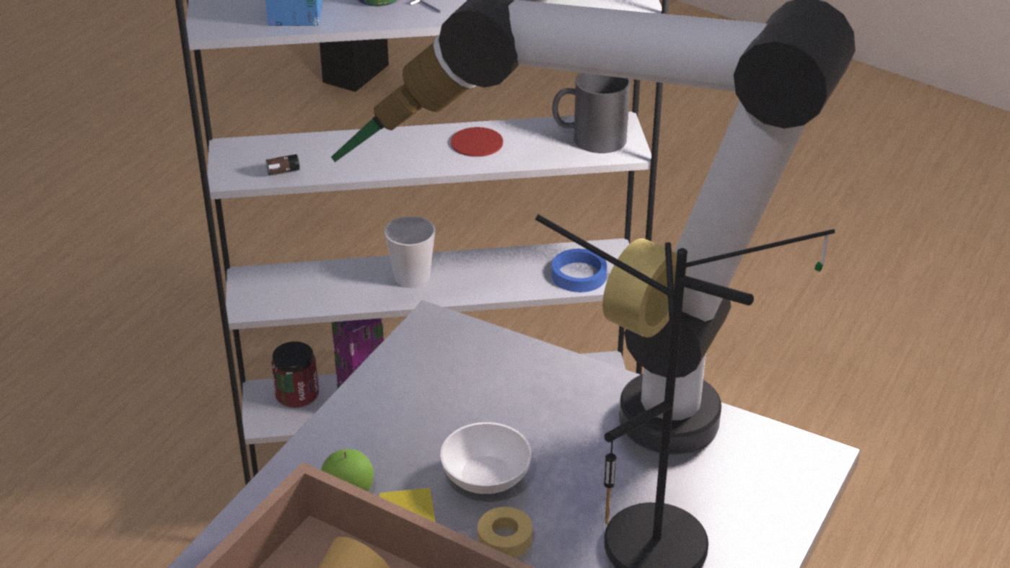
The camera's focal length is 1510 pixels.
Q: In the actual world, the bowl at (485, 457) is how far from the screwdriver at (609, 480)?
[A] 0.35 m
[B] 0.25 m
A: [A] 0.35 m
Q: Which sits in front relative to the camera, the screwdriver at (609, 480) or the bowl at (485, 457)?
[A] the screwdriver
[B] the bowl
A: [A] the screwdriver
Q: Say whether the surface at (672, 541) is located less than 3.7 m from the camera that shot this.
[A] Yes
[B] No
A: [A] Yes
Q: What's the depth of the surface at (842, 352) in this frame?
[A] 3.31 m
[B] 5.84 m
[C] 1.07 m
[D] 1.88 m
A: [A] 3.31 m
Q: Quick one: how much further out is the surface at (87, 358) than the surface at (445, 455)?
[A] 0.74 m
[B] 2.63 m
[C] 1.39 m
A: [C] 1.39 m
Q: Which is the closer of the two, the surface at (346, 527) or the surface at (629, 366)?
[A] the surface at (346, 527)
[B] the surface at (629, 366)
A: [A] the surface at (346, 527)
